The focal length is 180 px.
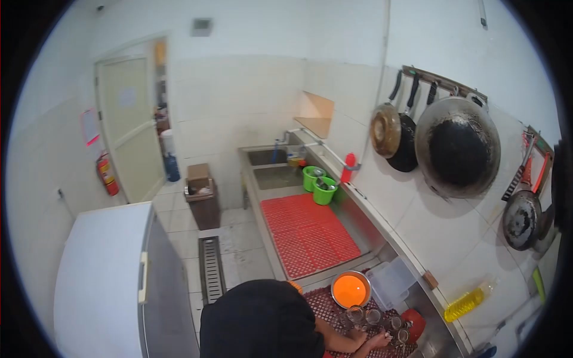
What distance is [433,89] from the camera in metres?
0.489

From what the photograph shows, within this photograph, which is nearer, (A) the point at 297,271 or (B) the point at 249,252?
(A) the point at 297,271

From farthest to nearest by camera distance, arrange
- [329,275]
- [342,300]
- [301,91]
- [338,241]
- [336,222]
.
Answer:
[301,91] → [336,222] → [338,241] → [329,275] → [342,300]

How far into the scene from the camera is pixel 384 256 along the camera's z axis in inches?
33.56

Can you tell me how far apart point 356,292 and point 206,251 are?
5.484ft

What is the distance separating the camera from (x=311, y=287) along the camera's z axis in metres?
0.759

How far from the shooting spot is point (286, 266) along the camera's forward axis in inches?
34.30

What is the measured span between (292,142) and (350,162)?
1.049 m

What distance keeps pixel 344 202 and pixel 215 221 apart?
163.6 centimetres

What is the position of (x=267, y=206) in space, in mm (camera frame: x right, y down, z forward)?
(-130, 138, 1220)

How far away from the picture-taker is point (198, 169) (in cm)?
171.1

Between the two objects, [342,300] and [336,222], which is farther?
[336,222]

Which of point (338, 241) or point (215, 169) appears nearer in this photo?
point (338, 241)

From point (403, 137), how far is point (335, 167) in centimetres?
77.1

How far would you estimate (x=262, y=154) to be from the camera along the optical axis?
5.479ft

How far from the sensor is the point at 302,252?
0.940 metres

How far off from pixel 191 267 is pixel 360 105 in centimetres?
246.0

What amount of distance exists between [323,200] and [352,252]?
0.418m

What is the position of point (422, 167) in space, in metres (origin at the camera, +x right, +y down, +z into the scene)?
(0.524, -0.072, 0.569)

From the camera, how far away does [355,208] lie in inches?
43.42

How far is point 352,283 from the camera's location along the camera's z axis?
714 millimetres

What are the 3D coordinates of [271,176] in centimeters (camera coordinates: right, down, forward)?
(-13.8, -8.1, 156.4)

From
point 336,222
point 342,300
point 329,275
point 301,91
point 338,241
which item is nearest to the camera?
point 342,300
